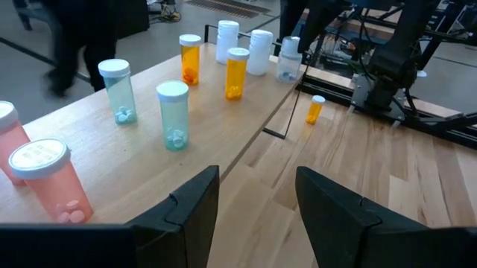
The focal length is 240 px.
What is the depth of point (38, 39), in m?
2.732
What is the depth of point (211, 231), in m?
0.087
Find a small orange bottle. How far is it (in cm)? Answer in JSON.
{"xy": [189, 40], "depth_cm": 29.1}
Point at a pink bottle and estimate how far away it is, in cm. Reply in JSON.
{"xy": [39, 161], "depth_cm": 12.5}
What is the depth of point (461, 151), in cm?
52.6
